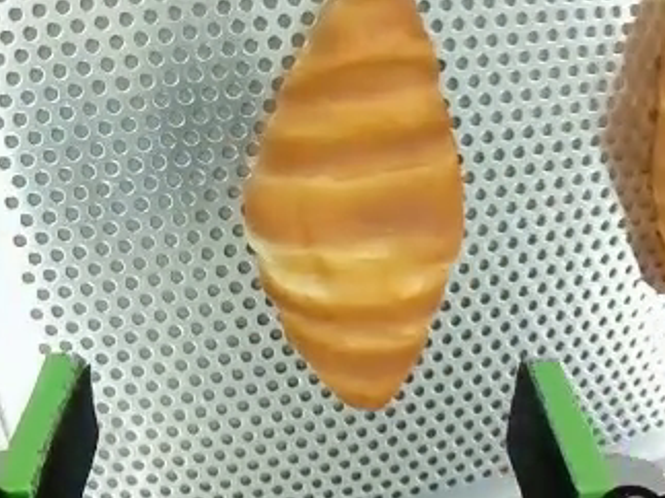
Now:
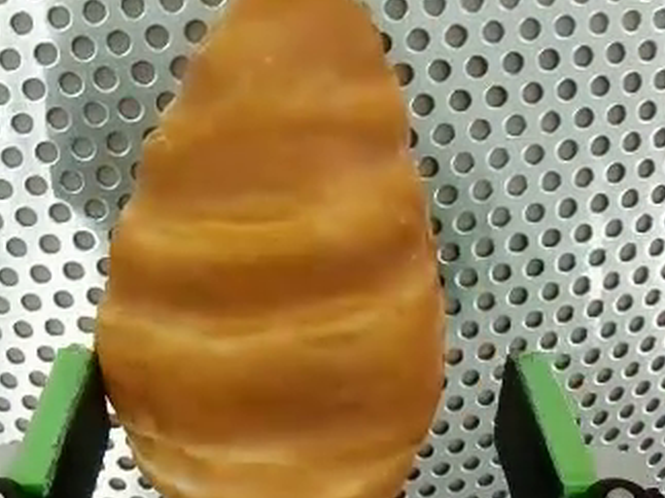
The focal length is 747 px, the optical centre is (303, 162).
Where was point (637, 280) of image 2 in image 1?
[575, 183]
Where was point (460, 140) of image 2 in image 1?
[462, 88]
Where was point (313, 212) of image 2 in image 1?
[397, 107]
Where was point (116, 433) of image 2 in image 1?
[235, 298]
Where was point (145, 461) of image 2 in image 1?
[284, 282]
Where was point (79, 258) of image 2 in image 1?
[222, 166]
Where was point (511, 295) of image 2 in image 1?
[495, 191]
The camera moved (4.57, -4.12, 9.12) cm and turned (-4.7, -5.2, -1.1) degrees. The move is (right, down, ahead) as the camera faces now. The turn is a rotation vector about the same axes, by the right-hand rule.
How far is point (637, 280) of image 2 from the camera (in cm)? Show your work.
In image 1: (575, 183)
Lens distortion: too large to triangulate
Depth by eye ≈ 17.3 cm
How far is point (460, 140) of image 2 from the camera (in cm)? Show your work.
In image 1: (462, 88)
Lens distortion: small
Corrected for the turn = (462, 88) rotated by (4.7, 5.2, 1.1) degrees = (539, 27)
Disparity in y = 27 - 140 = -113 px
Pixels from centre = 27 - 162 = -135 px
Depth = (focal length × move down - pixels from centre × move ahead) / disparity = (747 × (-4.12) - (-135) × 9.12) / (-113) = (-3077.64 - (-1231.2)) / (-113) = -1846.44 / (-113) = 16.3 cm
